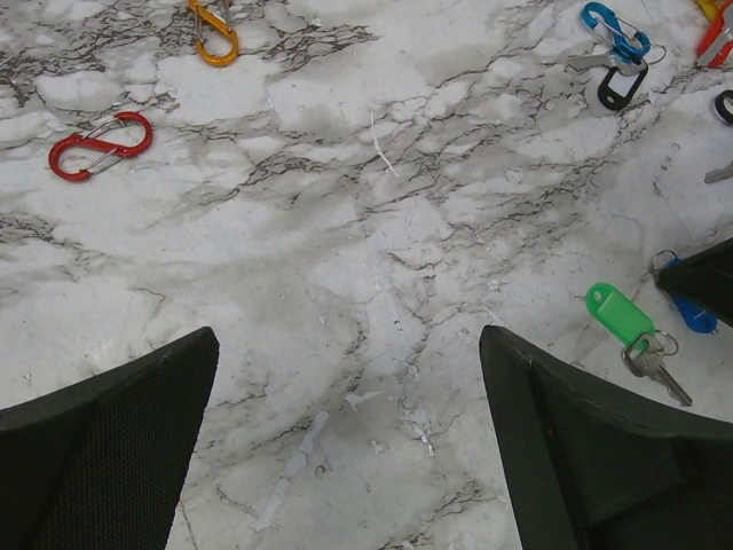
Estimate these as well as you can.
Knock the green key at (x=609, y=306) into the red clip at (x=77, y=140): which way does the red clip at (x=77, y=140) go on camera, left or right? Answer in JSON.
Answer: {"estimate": "left"}
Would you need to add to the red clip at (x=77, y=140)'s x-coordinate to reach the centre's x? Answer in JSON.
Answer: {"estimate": "yes"}
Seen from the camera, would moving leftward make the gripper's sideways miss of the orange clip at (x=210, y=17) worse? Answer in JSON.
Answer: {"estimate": "no"}
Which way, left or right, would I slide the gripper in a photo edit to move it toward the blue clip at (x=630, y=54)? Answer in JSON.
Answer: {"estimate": "right"}
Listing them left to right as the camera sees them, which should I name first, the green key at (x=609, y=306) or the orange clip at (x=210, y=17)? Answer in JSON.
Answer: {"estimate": "the orange clip"}
